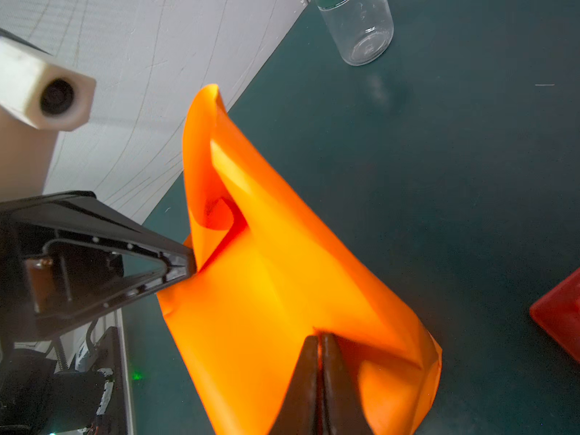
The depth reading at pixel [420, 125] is 25.9 centimetres.
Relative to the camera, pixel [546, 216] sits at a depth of 16.4 centimetres.
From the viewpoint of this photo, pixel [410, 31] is 32.9 centimetres away.
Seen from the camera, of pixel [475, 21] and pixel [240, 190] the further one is pixel [475, 21].
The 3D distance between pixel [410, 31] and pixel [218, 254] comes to 39.4 centimetres.
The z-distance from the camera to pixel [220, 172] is 9.7 centimetres.
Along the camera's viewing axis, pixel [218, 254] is 15.1 centimetres out.
